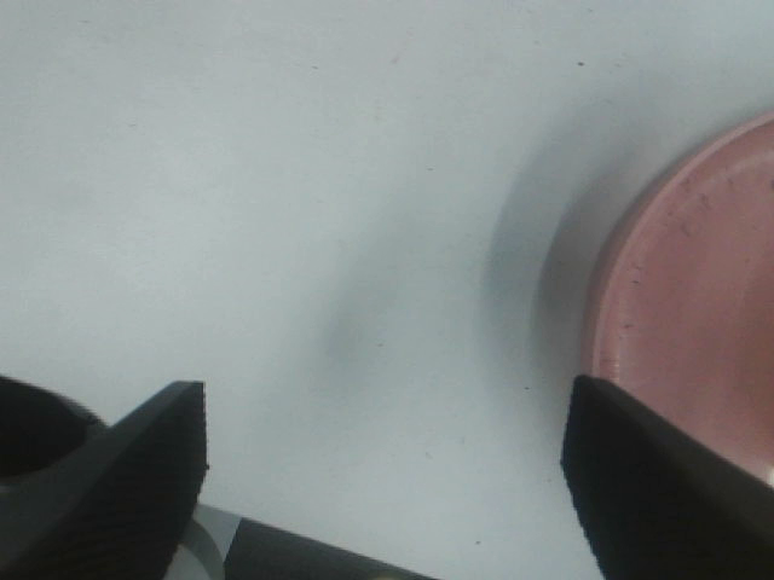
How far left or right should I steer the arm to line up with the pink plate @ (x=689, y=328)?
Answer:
right: 12.6 cm
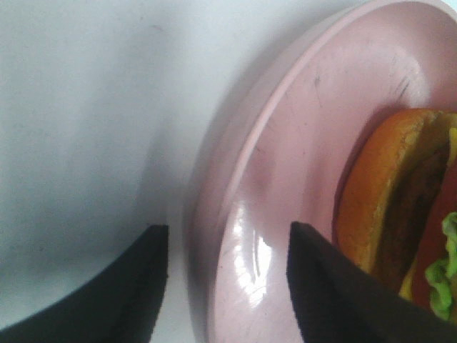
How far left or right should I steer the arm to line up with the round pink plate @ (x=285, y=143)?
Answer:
right: 2.6 cm
